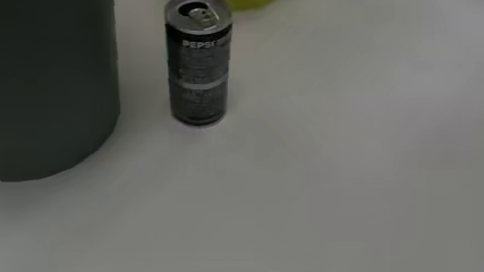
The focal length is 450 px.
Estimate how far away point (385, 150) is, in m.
0.401
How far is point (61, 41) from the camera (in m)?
0.277
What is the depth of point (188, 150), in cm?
39.0
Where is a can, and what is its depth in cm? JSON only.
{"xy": [197, 58], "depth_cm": 34.0}
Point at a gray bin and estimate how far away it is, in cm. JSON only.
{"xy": [34, 11], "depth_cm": 25.0}
